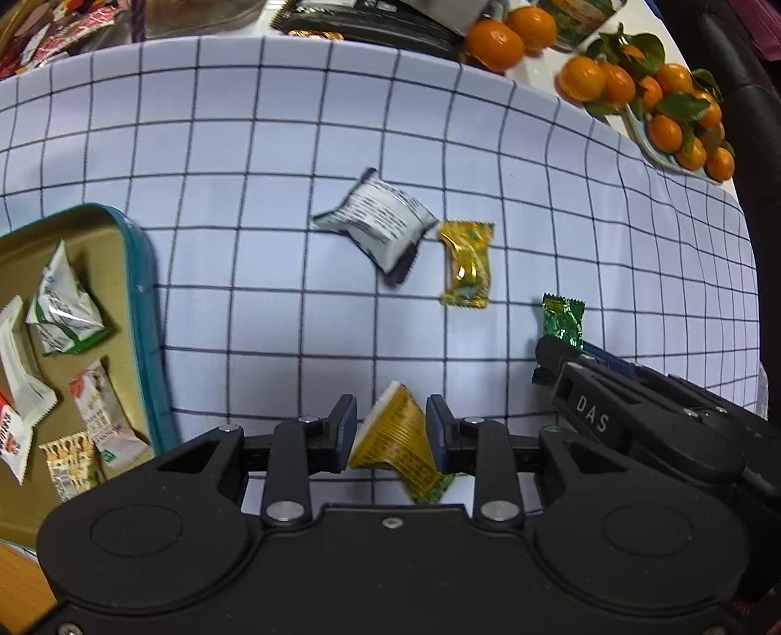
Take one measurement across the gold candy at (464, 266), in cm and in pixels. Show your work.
Actual size ~ 5.0 cm
Endpoints: (462, 306), (467, 221)
Apparent size = sqrt((467 - 462)**2 + (306 - 221)**2) = 85 px
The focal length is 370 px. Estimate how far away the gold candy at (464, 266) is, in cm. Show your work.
Depth = focal length * actual size / apparent size = 370 * 5.0 / 85 = 21.8 cm
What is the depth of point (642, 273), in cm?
25.0
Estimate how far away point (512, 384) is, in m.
0.217
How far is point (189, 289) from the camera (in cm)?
18.4
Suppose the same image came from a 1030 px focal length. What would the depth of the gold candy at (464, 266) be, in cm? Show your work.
Depth = focal length * actual size / apparent size = 1030 * 5.0 / 85 = 60.6 cm
